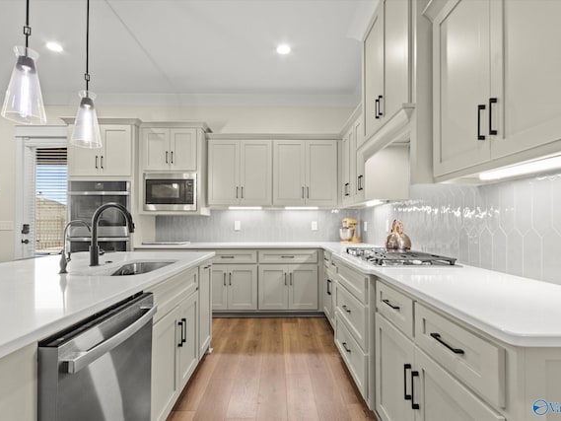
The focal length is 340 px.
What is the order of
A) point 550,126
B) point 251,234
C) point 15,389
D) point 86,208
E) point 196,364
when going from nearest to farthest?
1. point 15,389
2. point 550,126
3. point 196,364
4. point 86,208
5. point 251,234

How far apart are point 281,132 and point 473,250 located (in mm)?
3213

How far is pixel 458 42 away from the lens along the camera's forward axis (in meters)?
1.50

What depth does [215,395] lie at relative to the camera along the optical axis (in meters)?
2.27

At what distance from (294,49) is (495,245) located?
2640mm

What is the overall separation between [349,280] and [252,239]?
2470 millimetres

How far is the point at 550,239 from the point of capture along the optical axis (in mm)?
1427

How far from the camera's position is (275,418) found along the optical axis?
2010 mm

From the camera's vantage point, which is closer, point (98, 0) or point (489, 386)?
point (489, 386)

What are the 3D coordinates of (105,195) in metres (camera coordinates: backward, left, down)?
(-4.10, 2.10, -0.18)

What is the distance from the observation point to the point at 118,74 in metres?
4.08

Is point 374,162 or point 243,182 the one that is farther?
point 243,182

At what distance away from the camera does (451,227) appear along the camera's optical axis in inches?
87.0

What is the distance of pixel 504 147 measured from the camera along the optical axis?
120cm

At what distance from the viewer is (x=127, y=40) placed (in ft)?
10.9

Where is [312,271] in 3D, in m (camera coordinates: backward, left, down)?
(-4.18, -0.38, 0.74)

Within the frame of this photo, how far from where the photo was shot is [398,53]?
6.35 feet

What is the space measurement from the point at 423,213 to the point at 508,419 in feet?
6.25

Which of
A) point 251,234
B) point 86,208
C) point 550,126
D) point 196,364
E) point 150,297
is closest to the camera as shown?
point 550,126

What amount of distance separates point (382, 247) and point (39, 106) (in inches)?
115

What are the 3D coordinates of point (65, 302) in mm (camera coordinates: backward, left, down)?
(-1077, 678, 289)

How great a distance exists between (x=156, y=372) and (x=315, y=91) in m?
3.91

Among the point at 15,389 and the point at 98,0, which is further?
the point at 98,0
